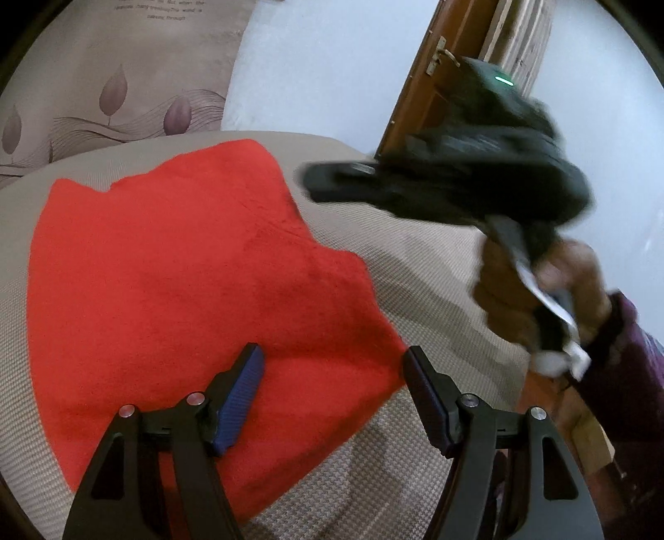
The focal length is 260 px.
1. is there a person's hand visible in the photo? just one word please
yes
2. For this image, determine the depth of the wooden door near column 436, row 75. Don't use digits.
six hundred fifty-five millimetres
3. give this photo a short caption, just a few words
black gripper reaching toward red fabric
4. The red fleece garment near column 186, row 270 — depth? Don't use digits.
one hundred eleven millimetres
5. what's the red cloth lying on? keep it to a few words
a beige woven surface
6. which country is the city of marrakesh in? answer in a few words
morocco
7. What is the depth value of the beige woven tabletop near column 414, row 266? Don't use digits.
two hundred sixty-four millimetres
